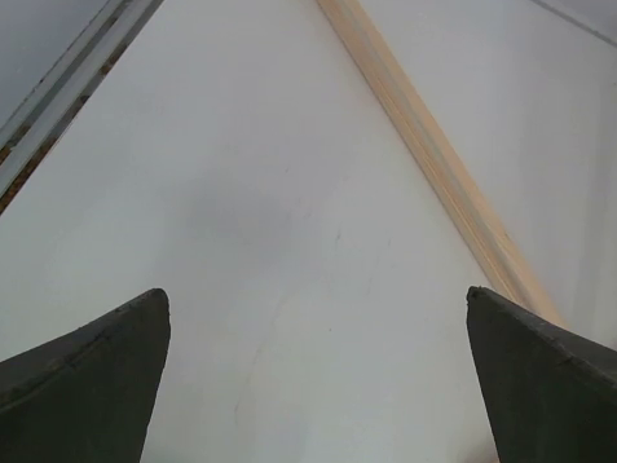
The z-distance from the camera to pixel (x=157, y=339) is 139 millimeters.
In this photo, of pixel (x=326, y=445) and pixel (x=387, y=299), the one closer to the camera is pixel (x=326, y=445).
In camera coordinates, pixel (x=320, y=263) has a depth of 434 millimeters.
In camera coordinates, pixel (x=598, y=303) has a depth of 492 millimeters.
